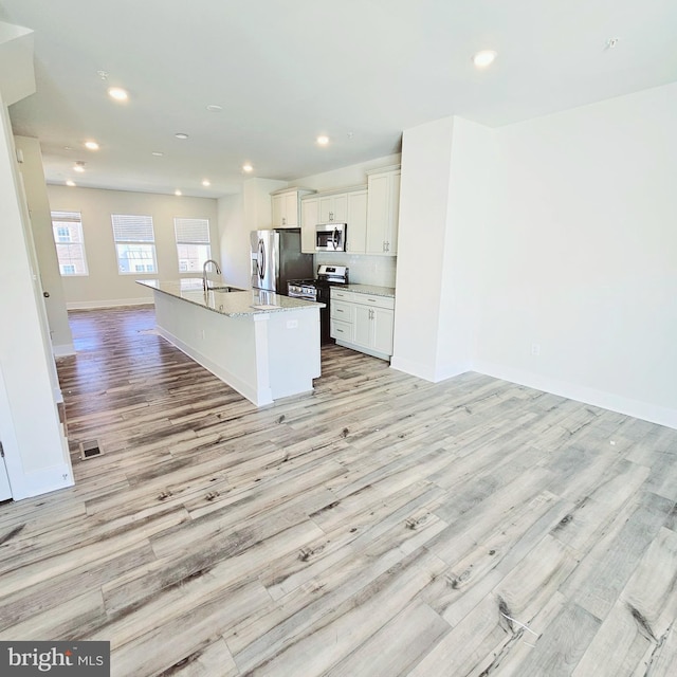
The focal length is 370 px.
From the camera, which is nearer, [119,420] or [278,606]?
[278,606]

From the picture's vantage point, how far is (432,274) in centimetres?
398

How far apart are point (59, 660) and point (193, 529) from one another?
680 millimetres

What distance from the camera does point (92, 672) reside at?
1309mm

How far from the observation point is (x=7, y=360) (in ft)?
6.67

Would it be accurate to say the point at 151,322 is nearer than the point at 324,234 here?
No

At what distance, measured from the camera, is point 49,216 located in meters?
4.61

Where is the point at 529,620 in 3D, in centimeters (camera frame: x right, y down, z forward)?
(78, 115, 150)

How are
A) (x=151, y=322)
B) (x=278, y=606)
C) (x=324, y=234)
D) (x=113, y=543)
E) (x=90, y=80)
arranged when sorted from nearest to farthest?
1. (x=278, y=606)
2. (x=113, y=543)
3. (x=90, y=80)
4. (x=324, y=234)
5. (x=151, y=322)

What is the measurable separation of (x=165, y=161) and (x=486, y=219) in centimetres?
472

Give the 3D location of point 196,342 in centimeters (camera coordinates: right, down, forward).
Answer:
(-186, 5, 480)

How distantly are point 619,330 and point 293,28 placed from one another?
3.51 metres

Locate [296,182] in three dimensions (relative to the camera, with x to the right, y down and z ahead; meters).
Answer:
(-0.79, -2.94, 6.94)

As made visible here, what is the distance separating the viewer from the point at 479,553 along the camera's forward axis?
71.7 inches

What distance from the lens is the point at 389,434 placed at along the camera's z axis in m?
2.96

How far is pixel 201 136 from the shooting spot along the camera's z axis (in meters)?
4.34

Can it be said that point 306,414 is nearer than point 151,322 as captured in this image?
Yes

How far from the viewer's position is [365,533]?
1.94m

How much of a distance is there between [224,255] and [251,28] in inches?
327

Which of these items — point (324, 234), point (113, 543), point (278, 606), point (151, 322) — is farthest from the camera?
point (151, 322)

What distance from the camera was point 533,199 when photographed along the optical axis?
3.75 meters

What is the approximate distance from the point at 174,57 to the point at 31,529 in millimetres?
3061

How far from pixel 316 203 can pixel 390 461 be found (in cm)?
459
